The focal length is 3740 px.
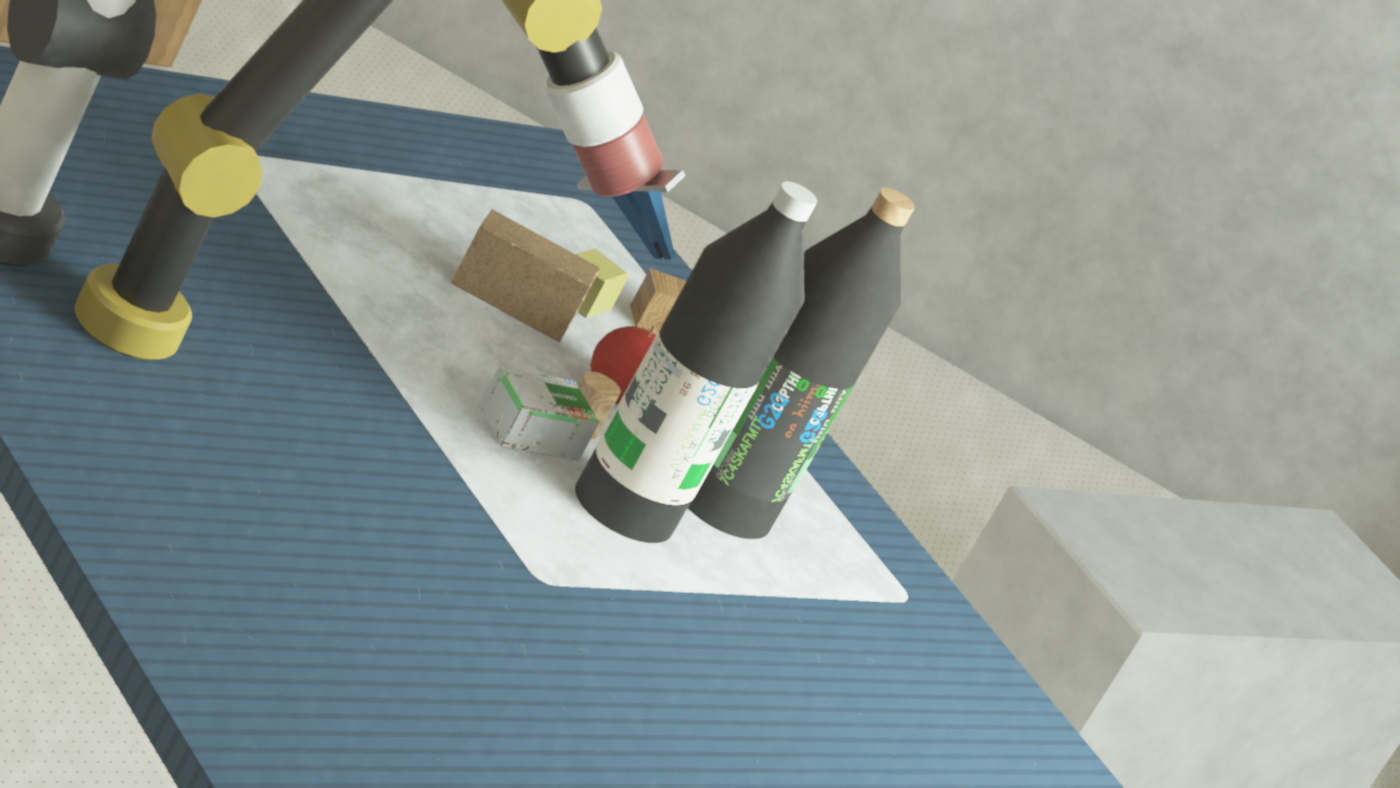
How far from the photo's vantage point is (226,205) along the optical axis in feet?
9.153

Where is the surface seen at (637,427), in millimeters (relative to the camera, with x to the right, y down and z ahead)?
(-49, 26, 2926)

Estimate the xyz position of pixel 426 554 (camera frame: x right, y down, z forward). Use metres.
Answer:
(-0.205, 0.120, 2.797)

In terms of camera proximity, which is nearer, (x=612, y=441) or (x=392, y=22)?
(x=612, y=441)

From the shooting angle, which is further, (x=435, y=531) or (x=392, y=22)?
(x=392, y=22)

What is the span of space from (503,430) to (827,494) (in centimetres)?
33.7

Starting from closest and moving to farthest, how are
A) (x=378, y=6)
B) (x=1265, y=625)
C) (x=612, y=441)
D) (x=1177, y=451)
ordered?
(x=378, y=6)
(x=612, y=441)
(x=1265, y=625)
(x=1177, y=451)

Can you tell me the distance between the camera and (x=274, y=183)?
125.71 inches

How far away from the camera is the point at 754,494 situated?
3.026 metres

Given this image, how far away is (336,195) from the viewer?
322.9 cm

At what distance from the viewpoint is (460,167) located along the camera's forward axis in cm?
339.7

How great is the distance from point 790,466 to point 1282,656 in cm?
138.1

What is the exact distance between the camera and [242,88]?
2.764 metres

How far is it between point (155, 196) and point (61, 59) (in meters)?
0.123

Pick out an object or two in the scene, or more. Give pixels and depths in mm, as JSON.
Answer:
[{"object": "bottle", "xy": [809, 371], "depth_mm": 2973}]

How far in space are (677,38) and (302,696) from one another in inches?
131.26

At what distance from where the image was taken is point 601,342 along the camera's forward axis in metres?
3.128

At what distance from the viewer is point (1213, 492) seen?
19.139 ft
